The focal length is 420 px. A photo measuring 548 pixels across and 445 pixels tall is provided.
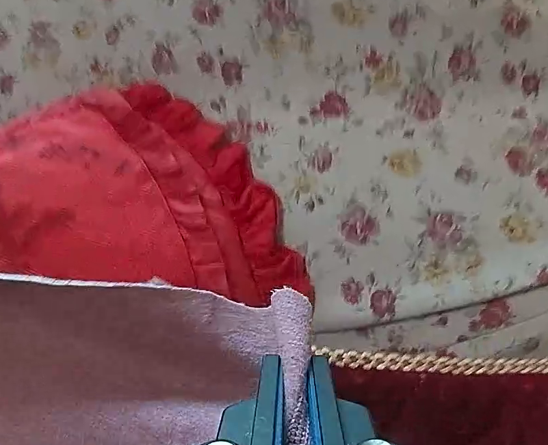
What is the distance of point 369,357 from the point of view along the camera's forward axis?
0.23 metres

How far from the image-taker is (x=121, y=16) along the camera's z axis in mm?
355

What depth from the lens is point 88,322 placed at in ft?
0.47

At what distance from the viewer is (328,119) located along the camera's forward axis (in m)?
0.34

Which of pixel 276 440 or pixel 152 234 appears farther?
pixel 152 234

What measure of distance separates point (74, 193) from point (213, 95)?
15.7 centimetres

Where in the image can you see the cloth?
[9,392]

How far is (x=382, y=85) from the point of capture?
1.097 feet

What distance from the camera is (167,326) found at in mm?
145

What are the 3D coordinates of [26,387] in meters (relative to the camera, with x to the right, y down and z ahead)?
(-0.097, 0.062, 0.134)

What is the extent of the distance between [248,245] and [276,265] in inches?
0.97

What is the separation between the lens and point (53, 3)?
1.197ft

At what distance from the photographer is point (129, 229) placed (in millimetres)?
253

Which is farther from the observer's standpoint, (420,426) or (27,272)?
(27,272)

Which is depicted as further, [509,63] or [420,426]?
[509,63]

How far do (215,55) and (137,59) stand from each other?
0.08 meters

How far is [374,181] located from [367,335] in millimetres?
115

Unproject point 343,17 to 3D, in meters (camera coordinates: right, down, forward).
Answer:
(0.056, -0.172, 0.320)
